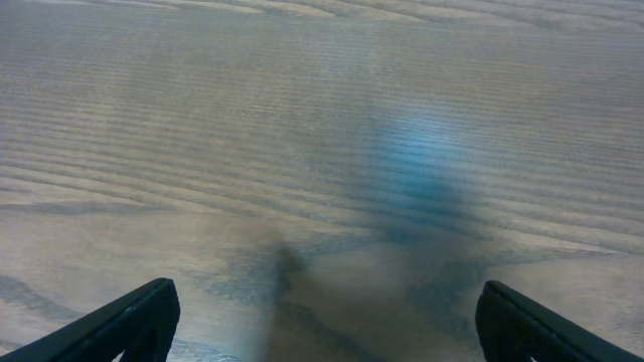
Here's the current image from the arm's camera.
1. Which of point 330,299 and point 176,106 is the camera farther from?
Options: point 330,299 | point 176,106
point 176,106
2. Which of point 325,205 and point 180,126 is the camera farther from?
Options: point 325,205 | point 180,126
point 180,126
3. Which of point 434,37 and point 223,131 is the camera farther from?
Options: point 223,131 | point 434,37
point 434,37
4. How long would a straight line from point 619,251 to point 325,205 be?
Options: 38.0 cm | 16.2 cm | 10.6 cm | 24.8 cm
16.2 cm
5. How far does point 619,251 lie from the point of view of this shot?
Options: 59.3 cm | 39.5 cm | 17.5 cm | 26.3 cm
17.5 cm
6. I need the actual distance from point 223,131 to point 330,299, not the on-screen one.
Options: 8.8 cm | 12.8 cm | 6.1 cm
12.8 cm
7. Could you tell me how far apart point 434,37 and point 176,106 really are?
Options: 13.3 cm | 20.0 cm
20.0 cm
